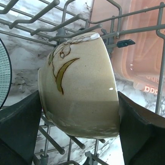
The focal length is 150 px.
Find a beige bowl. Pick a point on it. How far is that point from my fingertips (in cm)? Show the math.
Where the fingertips would meet: at (78, 94), depth ≈ 14.9 cm
Beige bowl: at (81, 84), depth ≈ 11.5 cm
Forward = object depth - fingertip depth = 11.5 - 14.9 = -3.4 cm
Right of the fingertips ≈ 0.3 cm
Down from the fingertips ≈ -1.1 cm
Straight-line distance = sqrt(forward^2 + right^2 + down^2) = sqrt((-3.4)^2 + 0.3^2 + (-1.1)^2) = 3.6 cm
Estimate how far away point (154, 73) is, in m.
0.192
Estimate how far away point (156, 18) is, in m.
0.181
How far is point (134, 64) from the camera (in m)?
0.199
